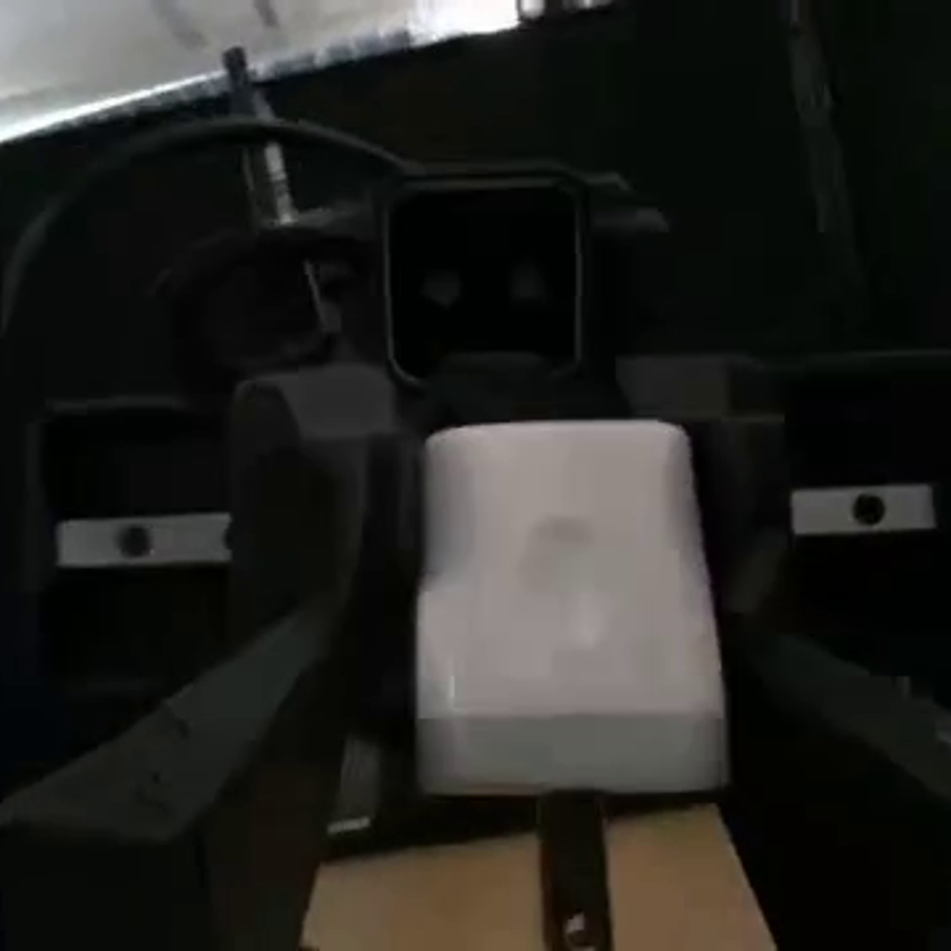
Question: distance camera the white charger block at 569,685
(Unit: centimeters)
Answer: 9.0 cm.

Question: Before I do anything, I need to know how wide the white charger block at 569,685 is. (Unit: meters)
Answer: 0.032 m.

